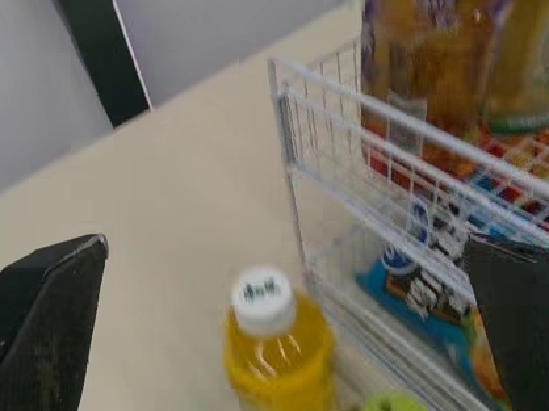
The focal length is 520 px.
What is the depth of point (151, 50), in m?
0.785
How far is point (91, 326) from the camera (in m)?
0.093
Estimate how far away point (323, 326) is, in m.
0.260
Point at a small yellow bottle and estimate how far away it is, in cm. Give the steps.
Pixel: (279, 347)
Endpoints: (227, 370), (331, 360)
Apparent size = sqrt((331 - 227)^2 + (370 - 360)^2) = 104 px
True size ≈ 5.3 cm
Distance = focal length * true size / apparent size = 520 * 5.3 / 104 = 26.5 cm
